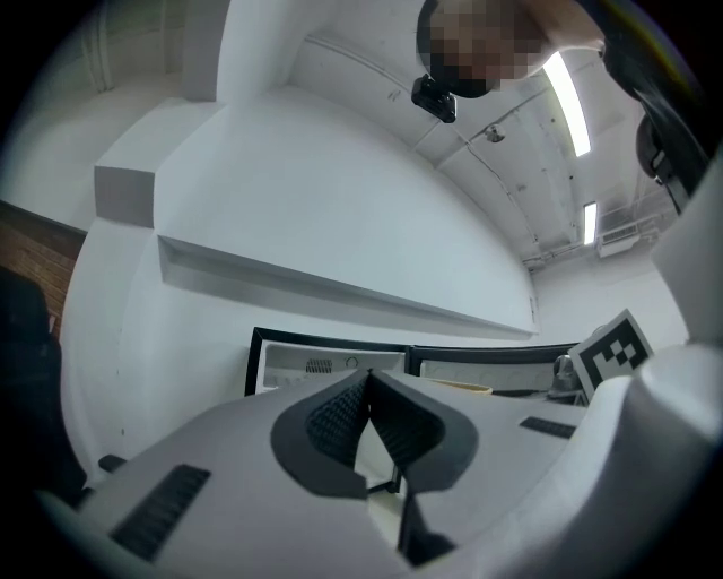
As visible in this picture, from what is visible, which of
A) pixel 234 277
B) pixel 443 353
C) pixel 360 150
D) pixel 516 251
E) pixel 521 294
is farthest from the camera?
pixel 516 251

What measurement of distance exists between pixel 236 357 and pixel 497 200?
2.975m

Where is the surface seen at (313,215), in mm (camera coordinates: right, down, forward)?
(-227, -329, 725)

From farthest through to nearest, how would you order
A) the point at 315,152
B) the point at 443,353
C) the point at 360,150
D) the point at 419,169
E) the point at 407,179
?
the point at 419,169 → the point at 407,179 → the point at 360,150 → the point at 315,152 → the point at 443,353

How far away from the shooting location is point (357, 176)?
36.54 inches

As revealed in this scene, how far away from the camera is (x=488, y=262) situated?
5.454ft

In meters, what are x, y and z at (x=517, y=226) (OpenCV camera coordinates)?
(2.484, -0.983, 2.099)

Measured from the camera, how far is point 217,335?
0.554m

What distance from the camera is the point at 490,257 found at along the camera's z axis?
1.747 meters

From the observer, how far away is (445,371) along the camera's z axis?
360 millimetres

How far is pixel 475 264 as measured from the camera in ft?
4.767

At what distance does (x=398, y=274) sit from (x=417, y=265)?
0.184 metres

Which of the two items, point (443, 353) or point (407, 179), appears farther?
point (407, 179)

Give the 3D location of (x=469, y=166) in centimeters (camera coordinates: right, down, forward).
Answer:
(115.9, -132.6, 145.7)

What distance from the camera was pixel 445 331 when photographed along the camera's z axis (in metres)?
1.238

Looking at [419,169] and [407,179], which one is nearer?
[407,179]

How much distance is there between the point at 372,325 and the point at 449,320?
730mm

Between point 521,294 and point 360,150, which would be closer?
point 360,150

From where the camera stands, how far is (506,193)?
1.609 metres

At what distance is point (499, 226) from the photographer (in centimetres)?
223.2

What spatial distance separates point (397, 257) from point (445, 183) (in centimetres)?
137.3

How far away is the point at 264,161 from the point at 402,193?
2.935ft

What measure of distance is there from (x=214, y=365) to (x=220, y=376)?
4.9 cm
